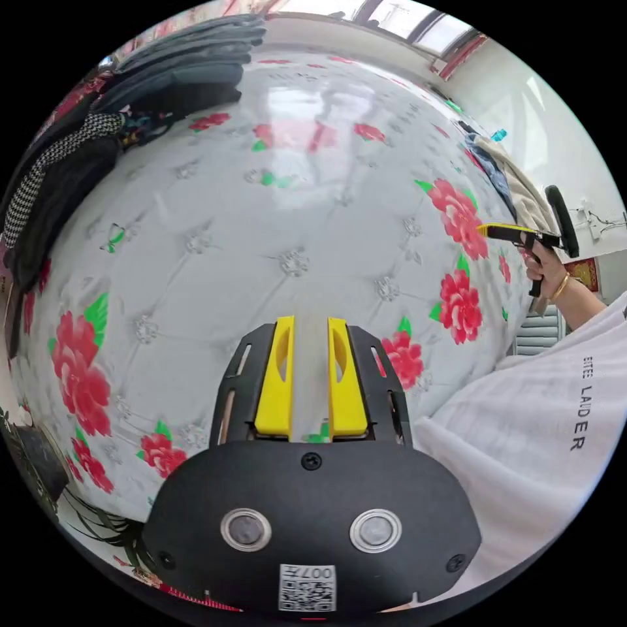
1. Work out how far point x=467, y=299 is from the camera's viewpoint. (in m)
0.262 m
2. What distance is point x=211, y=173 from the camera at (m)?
0.198 m
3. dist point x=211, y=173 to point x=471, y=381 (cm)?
54.8 cm
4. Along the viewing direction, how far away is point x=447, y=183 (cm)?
30.0 cm
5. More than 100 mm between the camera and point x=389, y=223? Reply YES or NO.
YES
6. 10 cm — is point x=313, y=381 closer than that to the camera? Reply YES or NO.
NO
